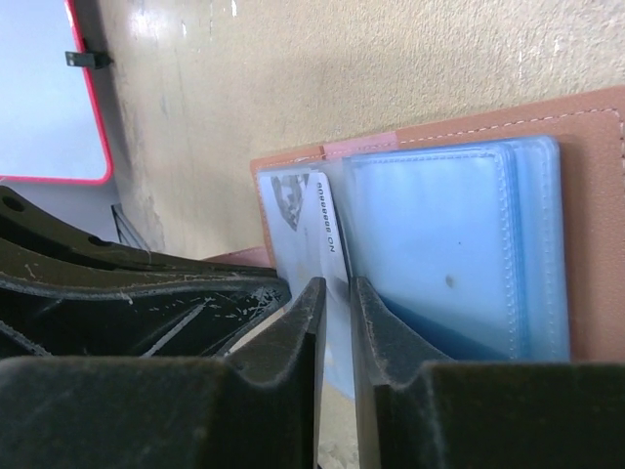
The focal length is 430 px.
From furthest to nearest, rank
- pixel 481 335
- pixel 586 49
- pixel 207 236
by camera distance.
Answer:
pixel 207 236, pixel 481 335, pixel 586 49

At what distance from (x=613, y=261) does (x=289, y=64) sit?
0.126 meters

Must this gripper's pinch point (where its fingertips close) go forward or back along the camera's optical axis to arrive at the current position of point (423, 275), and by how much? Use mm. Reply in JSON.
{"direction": "back", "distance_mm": 37}

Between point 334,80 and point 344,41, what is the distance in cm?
1.3

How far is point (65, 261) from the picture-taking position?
170 mm

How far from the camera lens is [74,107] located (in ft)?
1.495

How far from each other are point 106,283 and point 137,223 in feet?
1.443

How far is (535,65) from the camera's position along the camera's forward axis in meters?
0.081

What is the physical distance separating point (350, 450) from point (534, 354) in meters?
0.135

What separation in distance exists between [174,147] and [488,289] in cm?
27.9

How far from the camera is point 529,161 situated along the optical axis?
80 millimetres

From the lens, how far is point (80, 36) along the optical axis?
16.79 inches

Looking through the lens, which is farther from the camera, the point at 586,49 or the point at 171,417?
the point at 586,49

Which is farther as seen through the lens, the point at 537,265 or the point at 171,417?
the point at 537,265

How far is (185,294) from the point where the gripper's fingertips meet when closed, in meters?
0.063

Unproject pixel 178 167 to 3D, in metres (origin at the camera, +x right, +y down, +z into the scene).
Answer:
(-0.100, -0.050, 0.326)

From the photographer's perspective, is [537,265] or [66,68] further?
[66,68]

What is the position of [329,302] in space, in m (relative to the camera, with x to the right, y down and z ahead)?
(0.007, 0.026, 0.165)

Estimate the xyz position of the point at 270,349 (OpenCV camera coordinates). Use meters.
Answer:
(-0.008, 0.022, 0.083)

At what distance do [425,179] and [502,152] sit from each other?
0.079 ft

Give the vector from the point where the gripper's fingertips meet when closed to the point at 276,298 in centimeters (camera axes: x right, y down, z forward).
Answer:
(-2.4, 1.0, 3.5)

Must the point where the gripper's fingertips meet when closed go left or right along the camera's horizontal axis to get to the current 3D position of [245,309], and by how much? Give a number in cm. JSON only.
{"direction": "left", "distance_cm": 3.7}

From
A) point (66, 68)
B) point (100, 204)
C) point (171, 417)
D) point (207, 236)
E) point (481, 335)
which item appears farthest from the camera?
point (100, 204)

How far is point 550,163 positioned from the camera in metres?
0.077

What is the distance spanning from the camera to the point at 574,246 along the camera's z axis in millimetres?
81

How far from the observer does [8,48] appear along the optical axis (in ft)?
1.447

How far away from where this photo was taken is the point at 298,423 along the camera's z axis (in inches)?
2.68
